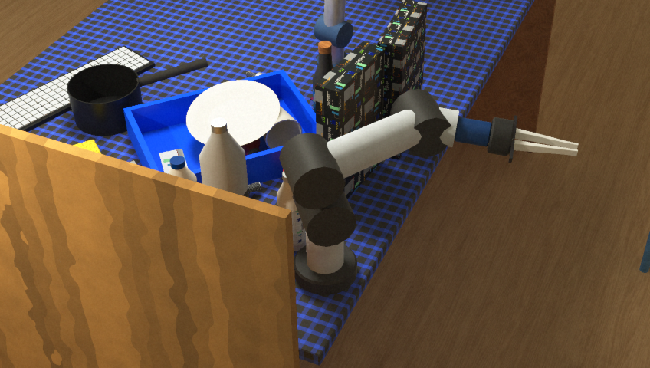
Query: In terms of distance from the camera, does the pot near (111, 89) exceed the point at (372, 112)?
Result: Yes.
Query: What's the distance from my viewpoint to the plate near (238, 108)? I need it in m. Reply in plain English.
Result: About 2.22 meters from the camera.
Query: Estimate the true distance between the plate near (238, 108) and the pot near (111, 89). I need it in m. Reply in plain English.
Result: Best guess: 0.37 meters.
